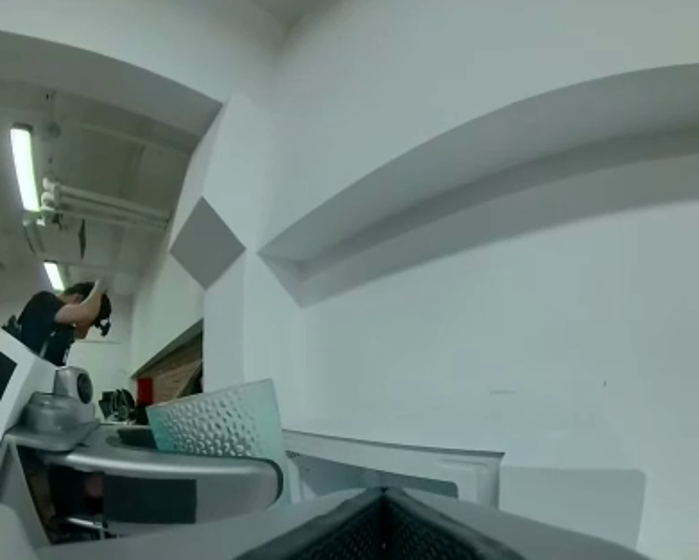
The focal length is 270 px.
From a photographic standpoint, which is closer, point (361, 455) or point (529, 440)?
point (529, 440)

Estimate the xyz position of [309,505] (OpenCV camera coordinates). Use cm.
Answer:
(-1.7, 7.7, 7.4)

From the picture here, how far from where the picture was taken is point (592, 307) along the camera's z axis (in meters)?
0.326

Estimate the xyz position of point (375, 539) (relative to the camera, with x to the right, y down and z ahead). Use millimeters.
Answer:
(6, 95, 71)

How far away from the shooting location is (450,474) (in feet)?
0.567

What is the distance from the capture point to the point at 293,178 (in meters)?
0.748

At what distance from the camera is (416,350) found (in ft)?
1.755

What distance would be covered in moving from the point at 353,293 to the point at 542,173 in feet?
1.638

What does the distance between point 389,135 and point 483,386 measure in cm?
50.5

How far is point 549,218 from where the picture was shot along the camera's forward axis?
1.356ft

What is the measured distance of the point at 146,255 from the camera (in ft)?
11.457

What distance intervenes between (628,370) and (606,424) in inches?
3.57

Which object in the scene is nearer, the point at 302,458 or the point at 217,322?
the point at 302,458

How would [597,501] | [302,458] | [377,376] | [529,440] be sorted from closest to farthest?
[597,501] < [529,440] < [302,458] < [377,376]

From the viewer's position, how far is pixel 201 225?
0.831 meters

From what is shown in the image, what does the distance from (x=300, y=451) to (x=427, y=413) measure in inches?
11.17

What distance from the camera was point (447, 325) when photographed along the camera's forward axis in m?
0.501
